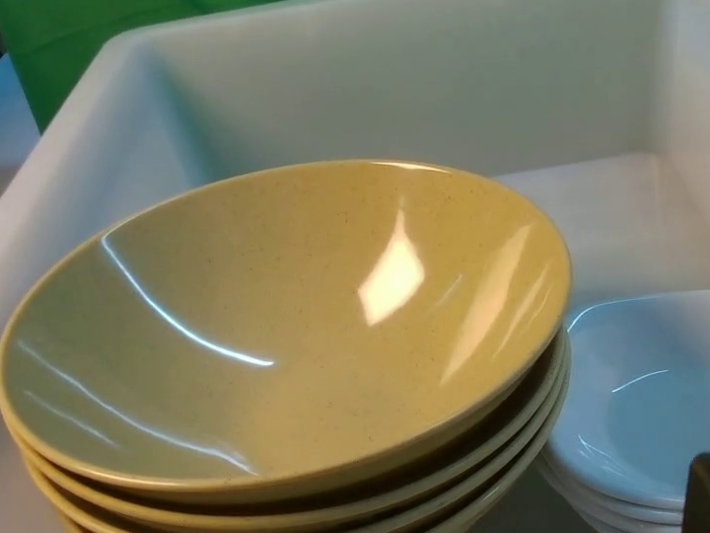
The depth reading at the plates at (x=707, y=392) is 15.5 inches.
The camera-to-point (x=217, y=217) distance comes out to 17.5 inches.
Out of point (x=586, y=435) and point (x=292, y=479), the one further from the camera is point (x=586, y=435).
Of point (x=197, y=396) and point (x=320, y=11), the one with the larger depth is point (x=320, y=11).
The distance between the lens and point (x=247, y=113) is 25.4 inches.
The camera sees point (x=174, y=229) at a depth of 17.2 inches.
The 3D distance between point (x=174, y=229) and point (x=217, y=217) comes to 0.9 inches.
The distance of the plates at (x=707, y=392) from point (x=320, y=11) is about 14.3 inches.
